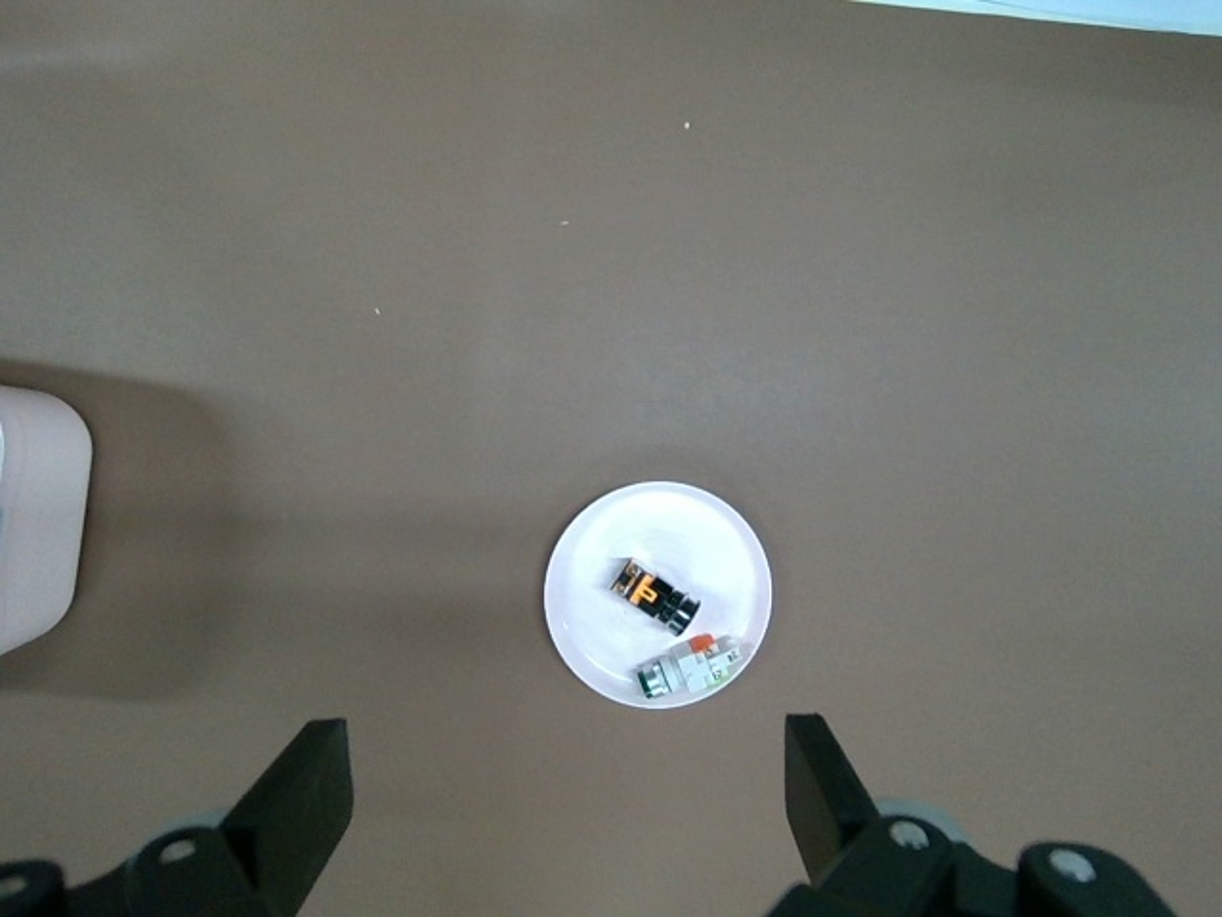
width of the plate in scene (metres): 0.18
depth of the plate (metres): 0.61
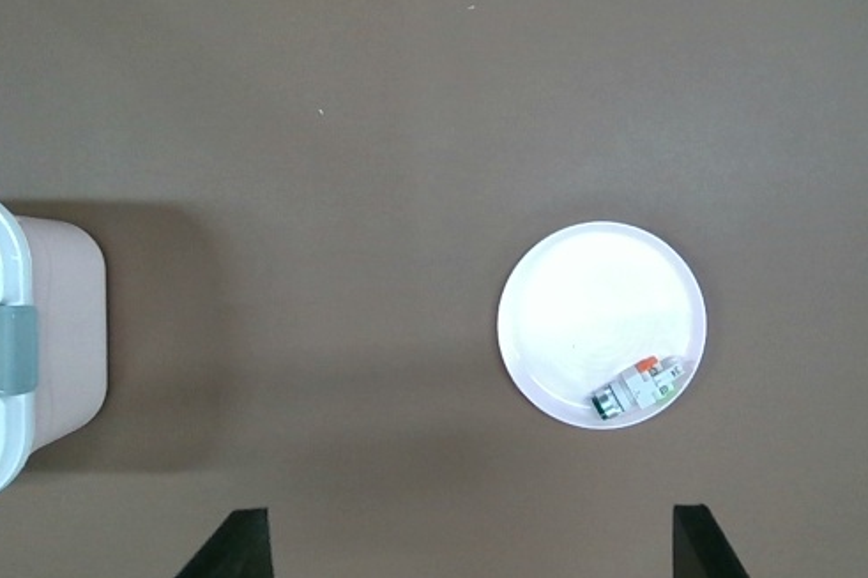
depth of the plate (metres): 0.62
